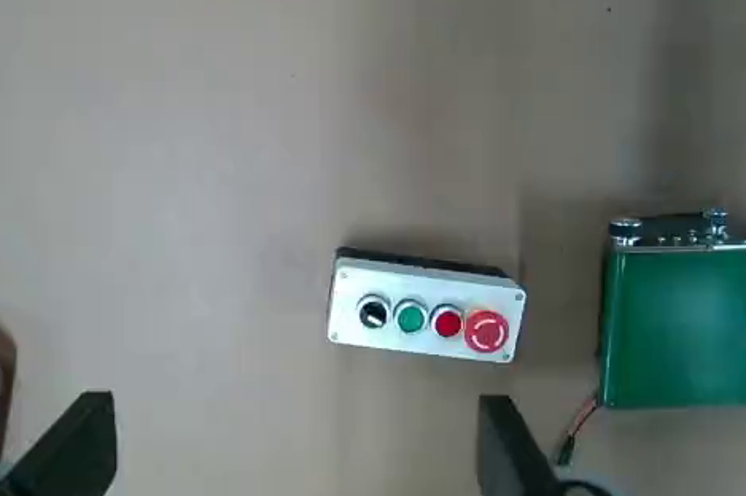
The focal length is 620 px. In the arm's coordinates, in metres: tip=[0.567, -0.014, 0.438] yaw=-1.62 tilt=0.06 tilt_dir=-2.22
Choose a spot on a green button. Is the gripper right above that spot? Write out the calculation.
Green button: pixel (411, 315)
Spot straight below the gripper: (309, 183)
Offset right in the image ≈ 0.088 m
Offset up in the image ≈ -0.108 m
Image right, in the arm's axes = (cos(yaw), sin(yaw)) = (cos(-1.62), sin(-1.62)) = (-0.049, -0.999)
Image up, in the arm's axes = (-sin(yaw), cos(yaw)) = (0.999, -0.049)
Move = offset right × image right + offset up × image up = 0.088 × (-0.049, -0.999) + (-0.108) × (0.999, -0.049) = (-0.112, -0.083) m
Target = tip + move = (0.567, -0.014) + (-0.112, -0.083) = (0.455, -0.097) m
Length of the move = √((-0.112)² + (-0.083)²) = 0.139 m
Lined up (within 0.02 m)? 0.139 ≥ 0.02, so no
